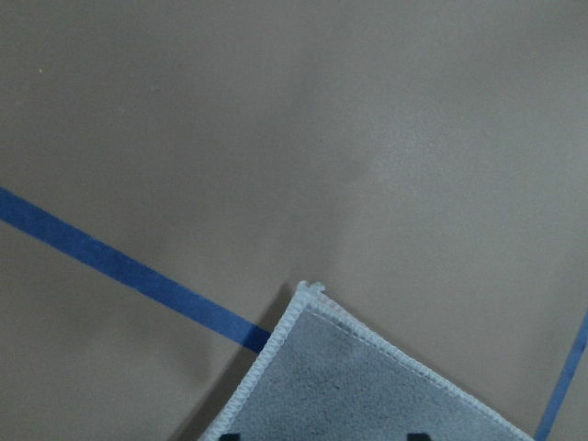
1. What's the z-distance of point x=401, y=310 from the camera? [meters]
~0.221 m
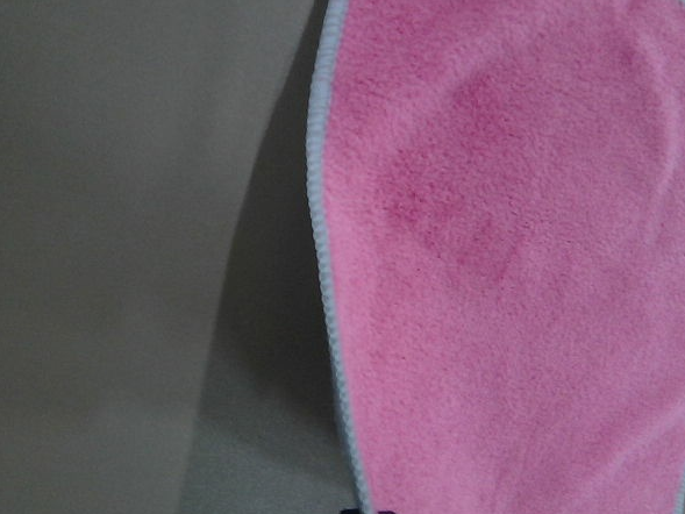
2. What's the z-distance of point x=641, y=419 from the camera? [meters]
~0.257 m
